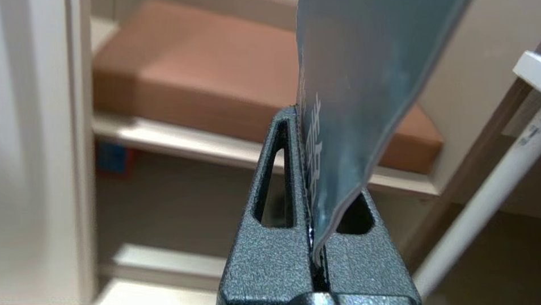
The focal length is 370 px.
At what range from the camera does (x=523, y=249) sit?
1.346 m

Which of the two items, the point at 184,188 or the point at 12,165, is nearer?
the point at 12,165

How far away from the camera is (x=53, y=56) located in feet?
1.447

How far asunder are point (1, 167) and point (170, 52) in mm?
351

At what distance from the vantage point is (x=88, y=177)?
58.7 centimetres

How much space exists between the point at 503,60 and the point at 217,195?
77.2 centimetres

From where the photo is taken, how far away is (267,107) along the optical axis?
663 millimetres

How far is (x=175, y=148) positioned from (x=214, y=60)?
20.8cm

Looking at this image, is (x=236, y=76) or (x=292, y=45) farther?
(x=292, y=45)

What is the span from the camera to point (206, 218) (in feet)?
3.266

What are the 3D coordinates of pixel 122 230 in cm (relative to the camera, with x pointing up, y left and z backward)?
(-19.3, 36.6, -89.8)

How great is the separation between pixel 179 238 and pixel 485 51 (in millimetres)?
786

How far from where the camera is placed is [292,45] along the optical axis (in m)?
0.922

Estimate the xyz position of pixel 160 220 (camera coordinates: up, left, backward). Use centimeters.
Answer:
(-17.7, 28.8, -95.1)

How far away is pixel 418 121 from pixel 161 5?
690 mm

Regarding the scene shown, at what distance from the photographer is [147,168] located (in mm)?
1083

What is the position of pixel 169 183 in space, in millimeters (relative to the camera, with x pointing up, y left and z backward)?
(-88, 296, -1062)

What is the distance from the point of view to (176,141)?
25.83 inches

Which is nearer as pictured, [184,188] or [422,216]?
[422,216]

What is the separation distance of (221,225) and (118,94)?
47.9 centimetres

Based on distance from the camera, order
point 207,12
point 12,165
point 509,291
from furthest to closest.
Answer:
1. point 509,291
2. point 207,12
3. point 12,165

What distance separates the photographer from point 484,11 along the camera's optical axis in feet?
2.225

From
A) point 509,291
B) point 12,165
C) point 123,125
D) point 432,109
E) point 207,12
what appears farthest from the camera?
point 509,291
